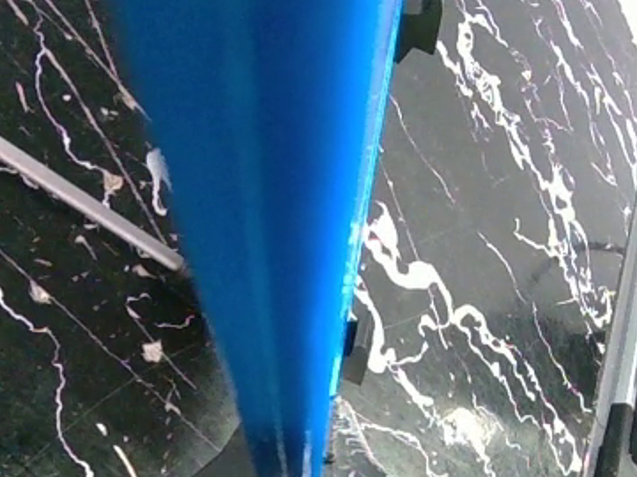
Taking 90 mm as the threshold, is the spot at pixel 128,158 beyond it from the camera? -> Yes.
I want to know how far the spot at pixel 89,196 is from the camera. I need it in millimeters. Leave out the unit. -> 190
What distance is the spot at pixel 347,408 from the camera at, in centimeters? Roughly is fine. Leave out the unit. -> 25
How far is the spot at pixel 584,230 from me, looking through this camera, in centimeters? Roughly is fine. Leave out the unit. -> 44
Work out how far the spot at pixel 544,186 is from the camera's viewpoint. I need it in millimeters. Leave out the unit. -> 403
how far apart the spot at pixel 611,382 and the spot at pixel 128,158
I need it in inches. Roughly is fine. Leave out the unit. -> 14
